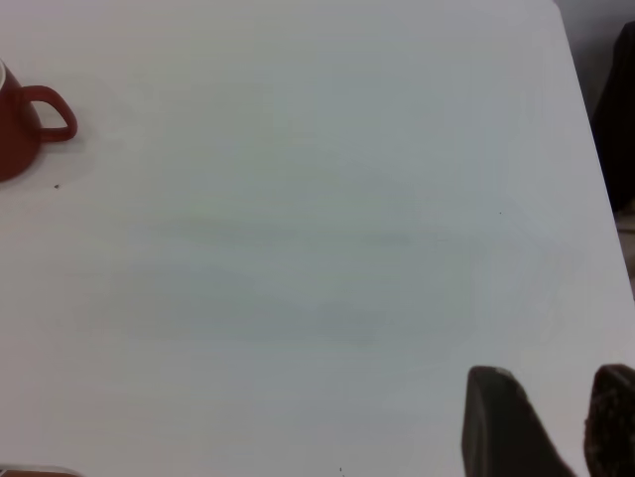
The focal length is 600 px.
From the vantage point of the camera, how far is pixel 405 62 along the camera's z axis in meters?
0.643

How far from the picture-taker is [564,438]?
1.491 feet

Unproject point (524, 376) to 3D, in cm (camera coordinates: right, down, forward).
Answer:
(16.6, 10.4, 47.7)

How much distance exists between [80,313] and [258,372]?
0.150 metres

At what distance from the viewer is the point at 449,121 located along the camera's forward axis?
0.604 meters

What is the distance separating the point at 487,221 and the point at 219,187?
0.803ft

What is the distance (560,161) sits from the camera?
58.5 centimetres

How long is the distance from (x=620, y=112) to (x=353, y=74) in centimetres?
33.1

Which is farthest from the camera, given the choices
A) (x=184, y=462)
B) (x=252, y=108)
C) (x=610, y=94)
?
(x=610, y=94)

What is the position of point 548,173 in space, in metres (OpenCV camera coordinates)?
(0.224, -0.067, 0.577)

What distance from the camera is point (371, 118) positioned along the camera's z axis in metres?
0.601

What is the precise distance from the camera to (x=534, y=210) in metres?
0.556

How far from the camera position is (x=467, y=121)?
605 millimetres

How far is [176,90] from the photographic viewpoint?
1.988ft

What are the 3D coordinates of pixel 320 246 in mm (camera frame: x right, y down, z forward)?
(8, 3, 526)

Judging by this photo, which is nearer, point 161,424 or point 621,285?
point 161,424

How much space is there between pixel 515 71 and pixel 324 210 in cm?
27.3

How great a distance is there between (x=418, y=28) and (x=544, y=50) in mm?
138

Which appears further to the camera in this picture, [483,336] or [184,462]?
[483,336]

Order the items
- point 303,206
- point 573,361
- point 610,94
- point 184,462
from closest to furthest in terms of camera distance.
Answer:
point 184,462
point 573,361
point 303,206
point 610,94

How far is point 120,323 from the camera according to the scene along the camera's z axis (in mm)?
482

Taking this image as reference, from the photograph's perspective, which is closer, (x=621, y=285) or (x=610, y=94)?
(x=621, y=285)

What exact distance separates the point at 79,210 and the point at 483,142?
0.382m
